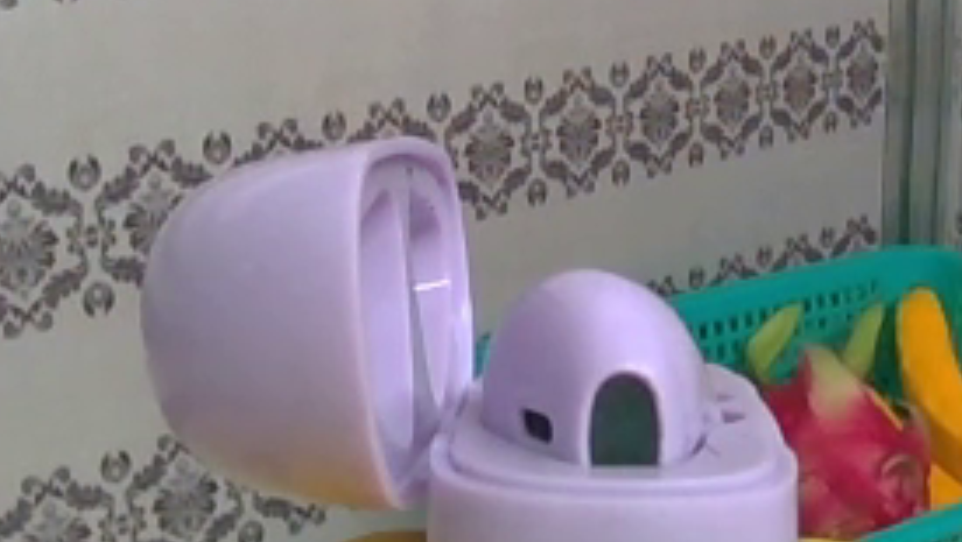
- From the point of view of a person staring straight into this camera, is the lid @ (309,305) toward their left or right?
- right
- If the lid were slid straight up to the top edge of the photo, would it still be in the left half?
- yes
